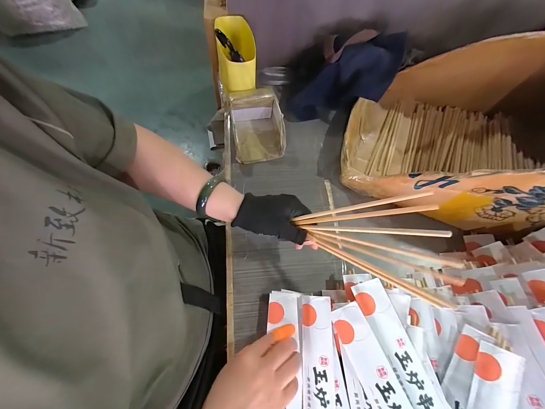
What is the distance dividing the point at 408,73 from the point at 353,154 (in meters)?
0.236

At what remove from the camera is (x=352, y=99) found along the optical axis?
0.527m

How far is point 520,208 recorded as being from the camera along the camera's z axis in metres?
0.377

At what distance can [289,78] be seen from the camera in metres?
0.599

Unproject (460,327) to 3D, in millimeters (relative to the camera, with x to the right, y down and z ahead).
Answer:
(264, 173, 326)

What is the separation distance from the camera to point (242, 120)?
0.527 meters

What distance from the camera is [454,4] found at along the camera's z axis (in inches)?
19.95

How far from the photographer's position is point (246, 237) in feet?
1.377

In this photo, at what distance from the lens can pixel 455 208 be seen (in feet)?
1.395

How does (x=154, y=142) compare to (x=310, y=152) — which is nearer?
(x=154, y=142)

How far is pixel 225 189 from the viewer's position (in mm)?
344

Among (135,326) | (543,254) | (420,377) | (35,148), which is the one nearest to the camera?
(35,148)

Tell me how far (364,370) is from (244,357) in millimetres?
158

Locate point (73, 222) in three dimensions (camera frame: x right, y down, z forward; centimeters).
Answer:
(-16.7, 1.5, 19.4)

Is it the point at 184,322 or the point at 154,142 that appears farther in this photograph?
the point at 154,142

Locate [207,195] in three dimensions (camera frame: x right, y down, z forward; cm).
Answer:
(-9.7, -1.3, 34.9)

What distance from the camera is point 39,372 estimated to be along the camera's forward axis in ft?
0.530

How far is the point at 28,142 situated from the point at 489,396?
55.2cm

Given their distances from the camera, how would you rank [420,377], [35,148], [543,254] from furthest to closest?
[543,254] → [420,377] → [35,148]

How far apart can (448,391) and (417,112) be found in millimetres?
546

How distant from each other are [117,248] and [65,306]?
5.5cm

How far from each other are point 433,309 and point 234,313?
0.301 meters

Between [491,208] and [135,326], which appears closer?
[135,326]
